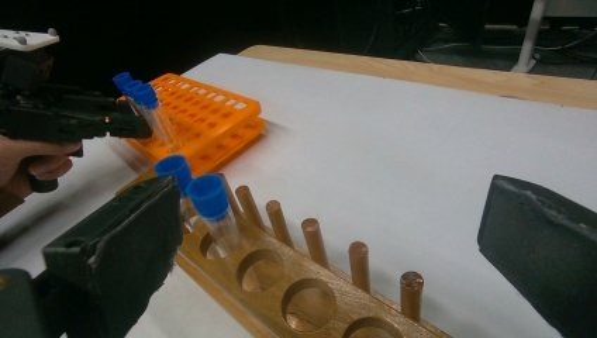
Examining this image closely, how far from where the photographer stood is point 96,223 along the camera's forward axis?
62mm

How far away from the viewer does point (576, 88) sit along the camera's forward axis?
0.354 meters

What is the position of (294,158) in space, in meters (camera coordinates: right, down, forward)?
(-0.003, -0.011, 0.339)

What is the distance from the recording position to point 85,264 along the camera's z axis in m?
0.054

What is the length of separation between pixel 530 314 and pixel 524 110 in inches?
8.72

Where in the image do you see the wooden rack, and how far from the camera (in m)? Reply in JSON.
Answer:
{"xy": [310, 299], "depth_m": 0.176}

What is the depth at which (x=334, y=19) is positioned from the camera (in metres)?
1.556

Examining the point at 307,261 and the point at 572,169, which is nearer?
the point at 307,261

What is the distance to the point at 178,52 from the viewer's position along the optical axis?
1.212 metres

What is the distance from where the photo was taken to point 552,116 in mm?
300

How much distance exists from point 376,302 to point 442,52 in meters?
1.998

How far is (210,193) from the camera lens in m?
0.140

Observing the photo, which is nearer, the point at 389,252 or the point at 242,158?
the point at 389,252

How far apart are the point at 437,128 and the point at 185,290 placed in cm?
28.7

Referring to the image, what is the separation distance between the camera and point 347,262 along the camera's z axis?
231 millimetres

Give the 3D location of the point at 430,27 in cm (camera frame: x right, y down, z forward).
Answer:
(82.6, -88.3, 190.1)

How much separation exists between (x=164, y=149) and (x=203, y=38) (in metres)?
1.147

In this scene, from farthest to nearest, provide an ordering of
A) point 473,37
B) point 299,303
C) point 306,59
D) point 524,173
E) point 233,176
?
point 473,37 → point 306,59 → point 233,176 → point 524,173 → point 299,303
